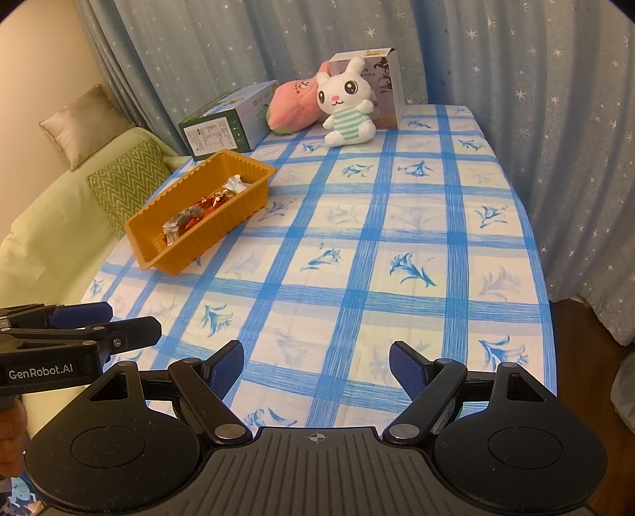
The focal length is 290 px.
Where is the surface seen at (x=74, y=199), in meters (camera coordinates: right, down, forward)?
(-1.182, -0.365, 1.049)

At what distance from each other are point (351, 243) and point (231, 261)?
185mm

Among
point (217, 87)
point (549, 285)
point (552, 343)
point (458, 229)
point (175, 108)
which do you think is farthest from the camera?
point (175, 108)

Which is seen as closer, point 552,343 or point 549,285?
point 552,343

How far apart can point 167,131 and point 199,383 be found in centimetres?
172.1

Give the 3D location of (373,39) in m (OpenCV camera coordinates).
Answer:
(0.147, -0.615, 0.585)

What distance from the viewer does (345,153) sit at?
0.577 meters

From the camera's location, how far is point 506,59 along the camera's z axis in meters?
0.469

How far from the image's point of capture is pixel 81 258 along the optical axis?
1156mm

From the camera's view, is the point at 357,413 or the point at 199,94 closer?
the point at 357,413

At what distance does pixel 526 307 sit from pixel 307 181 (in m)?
0.423

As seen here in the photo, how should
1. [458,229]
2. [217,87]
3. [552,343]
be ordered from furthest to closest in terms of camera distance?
[217,87] → [458,229] → [552,343]

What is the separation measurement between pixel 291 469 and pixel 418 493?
2.3 centimetres

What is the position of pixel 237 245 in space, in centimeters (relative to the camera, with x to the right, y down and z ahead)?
(-12.9, -4.7, 47.2)

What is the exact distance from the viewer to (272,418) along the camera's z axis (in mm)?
279

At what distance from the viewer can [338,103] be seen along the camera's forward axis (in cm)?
53.1

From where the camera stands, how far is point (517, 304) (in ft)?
0.931

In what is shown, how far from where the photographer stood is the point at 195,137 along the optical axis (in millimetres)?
698

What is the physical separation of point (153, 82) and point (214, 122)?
94.4cm

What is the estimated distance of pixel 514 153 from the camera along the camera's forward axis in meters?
0.659

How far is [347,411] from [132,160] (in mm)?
1458

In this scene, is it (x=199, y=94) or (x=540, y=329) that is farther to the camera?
(x=199, y=94)

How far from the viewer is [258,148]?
70.5 cm
